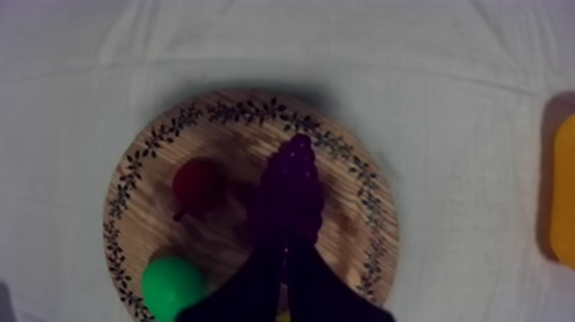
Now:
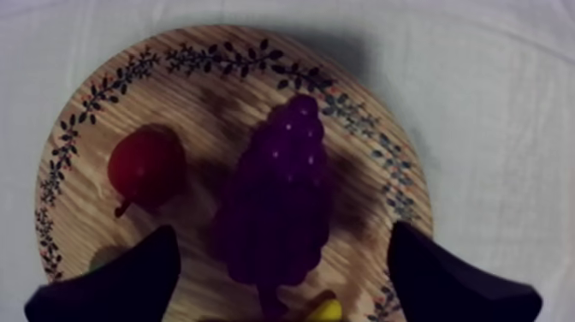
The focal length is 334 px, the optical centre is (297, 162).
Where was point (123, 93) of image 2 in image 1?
[177, 136]
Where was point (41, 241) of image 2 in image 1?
[107, 246]
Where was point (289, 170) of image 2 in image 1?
[294, 181]
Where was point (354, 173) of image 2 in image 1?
[337, 183]
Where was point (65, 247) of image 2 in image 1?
[128, 250]
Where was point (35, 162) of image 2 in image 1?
[103, 187]
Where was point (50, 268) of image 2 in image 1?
[113, 267]
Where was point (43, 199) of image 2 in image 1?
[111, 213]
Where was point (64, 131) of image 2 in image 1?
[130, 163]
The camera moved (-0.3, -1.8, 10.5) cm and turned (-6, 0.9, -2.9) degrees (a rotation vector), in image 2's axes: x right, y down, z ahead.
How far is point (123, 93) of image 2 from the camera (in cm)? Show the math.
In image 1: (177, 136)
Lens distortion: too large to triangulate
Depth ≈ 20.1 cm
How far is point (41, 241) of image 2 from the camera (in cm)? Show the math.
In image 1: (107, 246)
Lens distortion: too large to triangulate
Depth ≈ 20.8 cm
